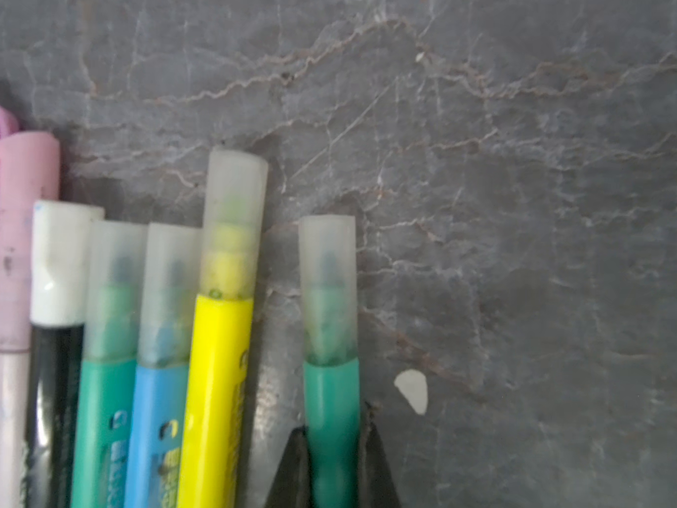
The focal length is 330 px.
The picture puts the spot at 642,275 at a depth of 91 millimetres.
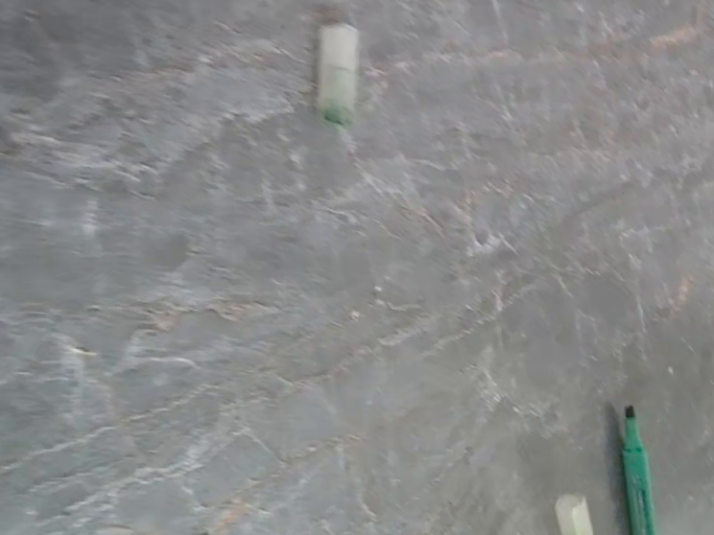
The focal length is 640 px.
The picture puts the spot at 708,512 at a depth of 433 millimetres.
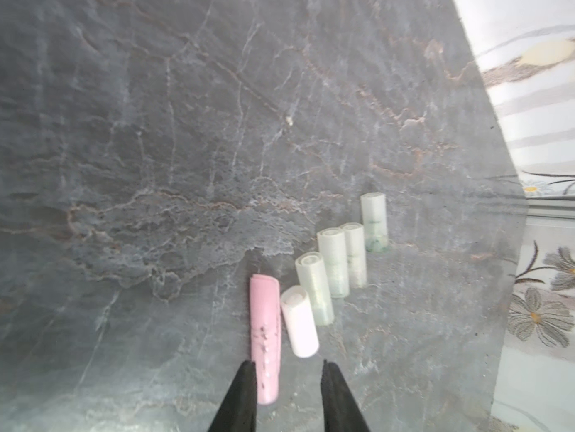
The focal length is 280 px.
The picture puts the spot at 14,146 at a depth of 79 millimetres.
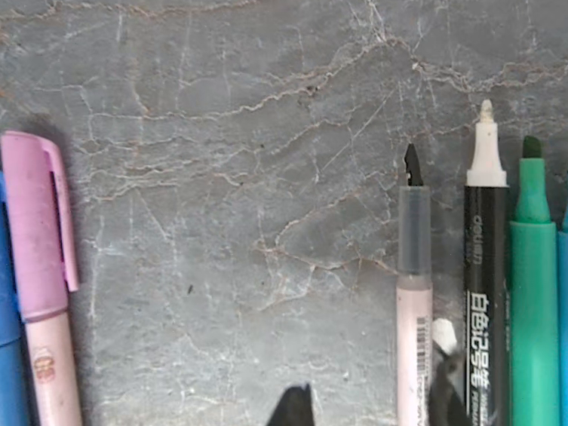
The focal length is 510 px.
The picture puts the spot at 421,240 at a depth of 166 millimetres.
